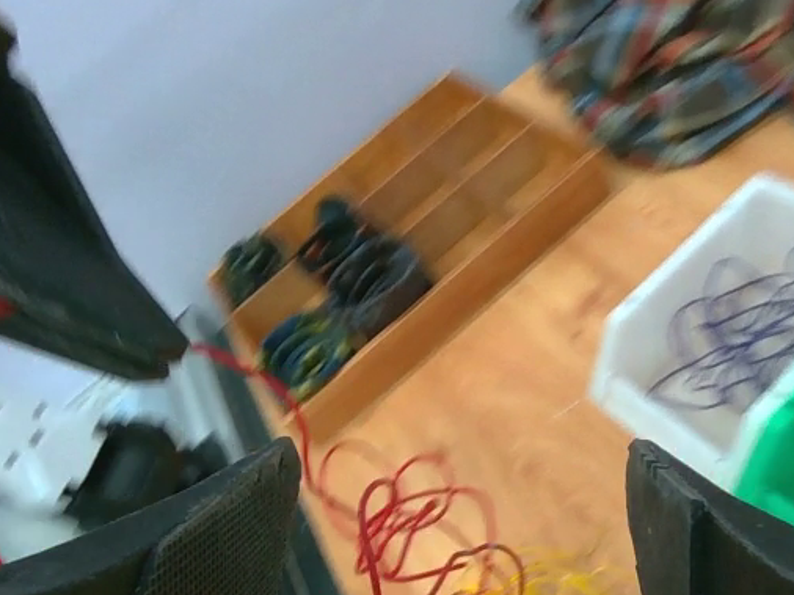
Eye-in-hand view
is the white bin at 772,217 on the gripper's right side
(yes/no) yes
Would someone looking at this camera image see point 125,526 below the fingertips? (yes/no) Yes.
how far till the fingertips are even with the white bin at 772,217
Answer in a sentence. The forward offset of the white bin at 772,217 from the gripper's fingertips along the gripper's axis is 27.9 centimetres.
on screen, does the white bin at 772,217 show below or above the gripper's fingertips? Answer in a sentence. The white bin at 772,217 appears above the gripper's fingertips in the photo.
